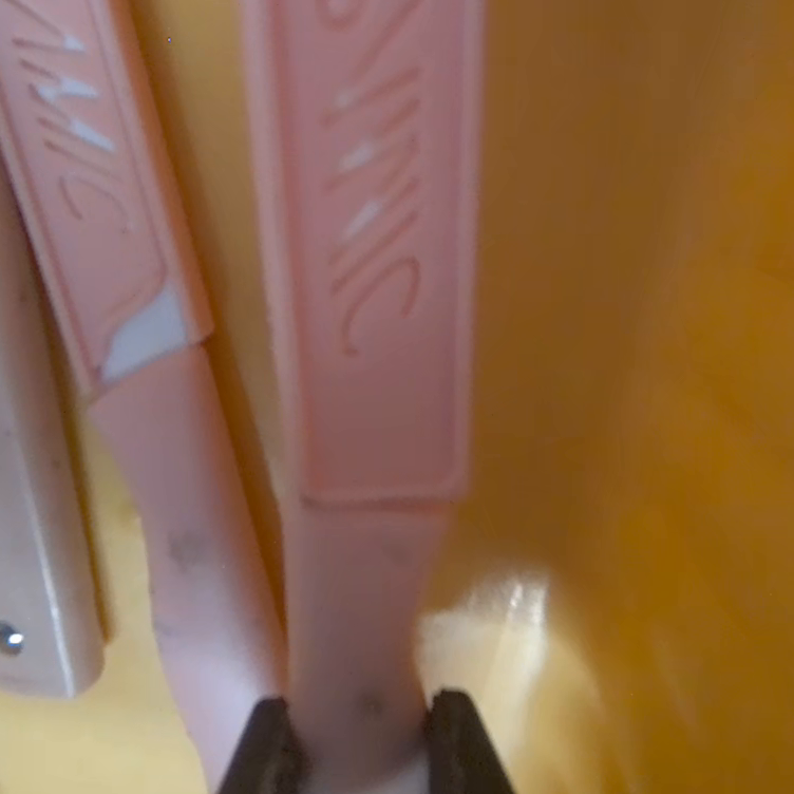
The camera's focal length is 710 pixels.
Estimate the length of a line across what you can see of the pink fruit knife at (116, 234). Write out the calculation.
True size ≈ 2.1 cm
Opposite edges: (38, 259), (181, 214)
Apparent size = √((181 - 38)² + (259 - 214)²) = 150 px
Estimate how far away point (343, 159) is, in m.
0.075
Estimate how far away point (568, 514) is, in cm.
10.4
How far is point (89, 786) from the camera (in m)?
0.132
